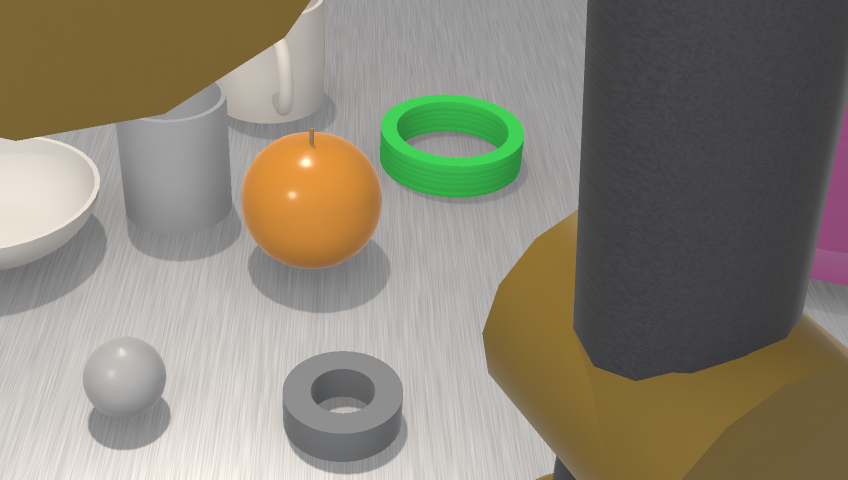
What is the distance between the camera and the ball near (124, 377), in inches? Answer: 21.4
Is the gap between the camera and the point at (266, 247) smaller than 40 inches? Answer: Yes
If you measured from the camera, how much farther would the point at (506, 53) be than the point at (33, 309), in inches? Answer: 11.6
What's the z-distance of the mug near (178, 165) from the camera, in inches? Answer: 26.4
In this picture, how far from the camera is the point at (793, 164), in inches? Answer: 12.0
